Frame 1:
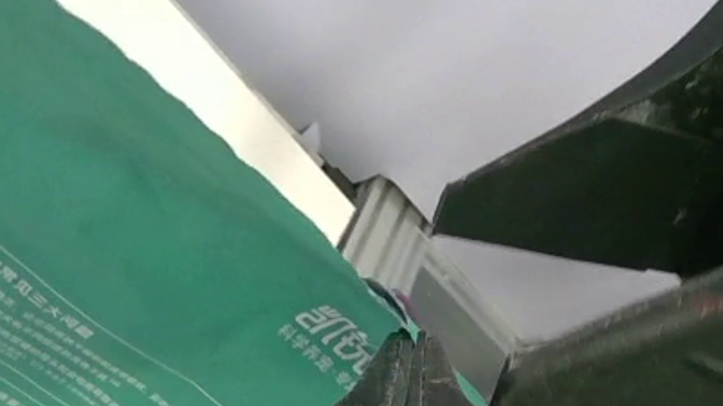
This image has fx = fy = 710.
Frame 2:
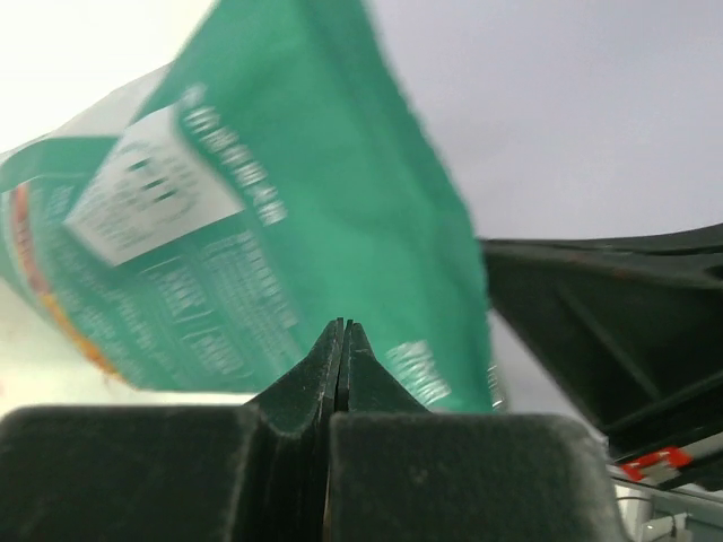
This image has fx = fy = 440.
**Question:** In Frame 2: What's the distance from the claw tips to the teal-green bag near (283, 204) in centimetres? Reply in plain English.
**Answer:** 6.2 centimeters in a straight line.

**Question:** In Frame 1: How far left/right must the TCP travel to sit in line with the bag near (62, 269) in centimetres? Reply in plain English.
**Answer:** About 8.1 centimeters left.

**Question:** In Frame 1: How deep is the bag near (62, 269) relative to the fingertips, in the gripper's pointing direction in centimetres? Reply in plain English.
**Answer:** 2.0 centimeters or so.

